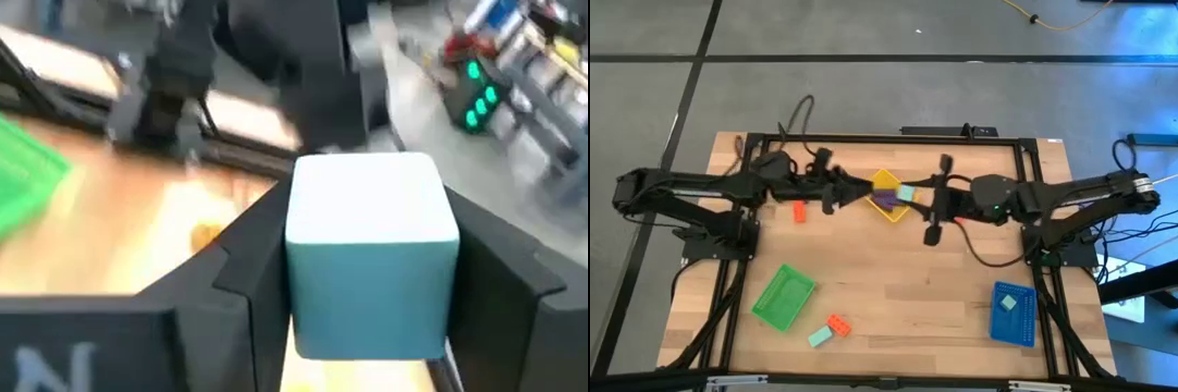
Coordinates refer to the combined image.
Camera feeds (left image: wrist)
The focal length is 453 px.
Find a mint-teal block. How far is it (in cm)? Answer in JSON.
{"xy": [368, 252], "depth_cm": 7.9}
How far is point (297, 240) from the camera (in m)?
0.080
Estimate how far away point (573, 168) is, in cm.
307.2
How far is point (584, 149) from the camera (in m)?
3.029
